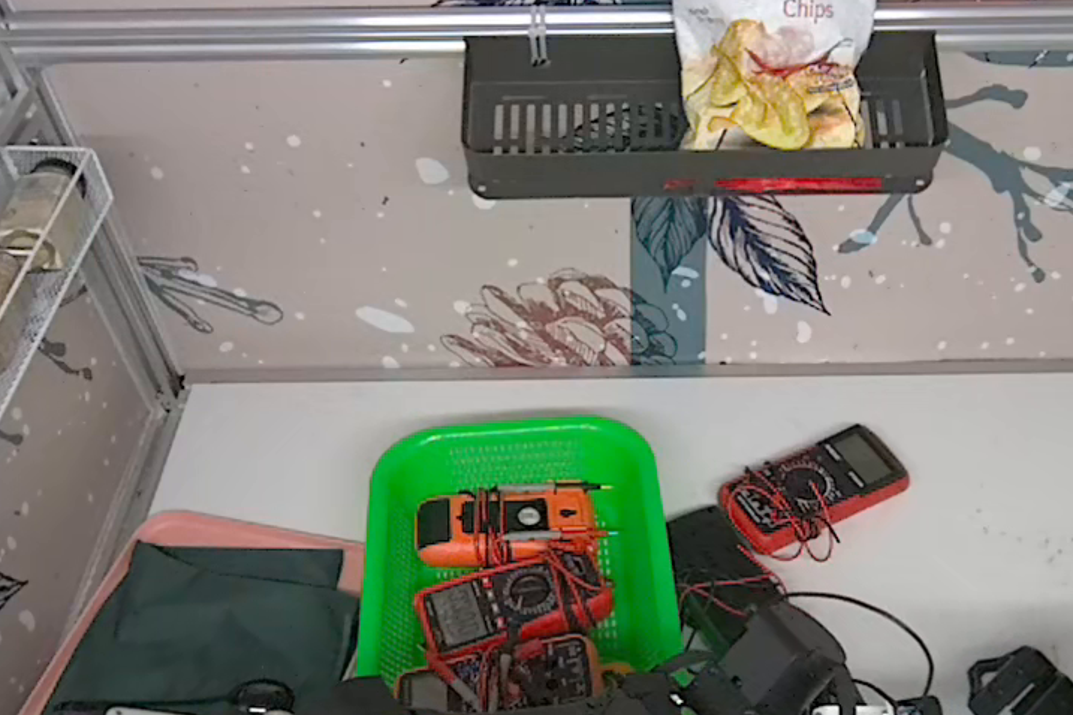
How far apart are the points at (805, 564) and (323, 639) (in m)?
0.456
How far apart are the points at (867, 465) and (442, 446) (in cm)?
42.9
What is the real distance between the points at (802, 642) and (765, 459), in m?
0.451
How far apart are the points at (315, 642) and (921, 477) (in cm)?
62.5
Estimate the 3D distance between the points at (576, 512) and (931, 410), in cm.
42.8
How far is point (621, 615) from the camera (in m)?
1.017
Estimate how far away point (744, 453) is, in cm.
114.2
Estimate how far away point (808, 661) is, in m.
0.689
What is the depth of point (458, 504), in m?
1.050
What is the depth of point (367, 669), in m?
0.894
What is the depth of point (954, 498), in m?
1.109
